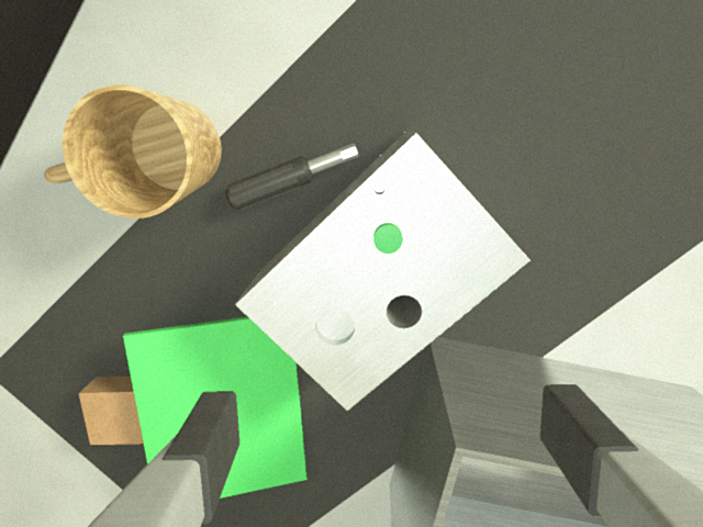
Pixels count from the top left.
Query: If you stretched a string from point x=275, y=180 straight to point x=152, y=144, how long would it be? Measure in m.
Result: 0.088
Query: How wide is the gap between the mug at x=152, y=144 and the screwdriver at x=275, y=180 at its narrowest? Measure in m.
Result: 0.013
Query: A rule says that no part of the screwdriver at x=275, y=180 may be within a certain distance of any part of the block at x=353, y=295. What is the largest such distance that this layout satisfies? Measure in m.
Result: 0.010
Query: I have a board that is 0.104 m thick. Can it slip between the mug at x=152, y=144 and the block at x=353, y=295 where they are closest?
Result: No.
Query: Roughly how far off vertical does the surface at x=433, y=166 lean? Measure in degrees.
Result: 90
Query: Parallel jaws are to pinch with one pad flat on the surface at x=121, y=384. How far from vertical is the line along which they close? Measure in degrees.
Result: 90
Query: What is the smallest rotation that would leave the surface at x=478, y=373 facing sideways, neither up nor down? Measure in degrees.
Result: 0
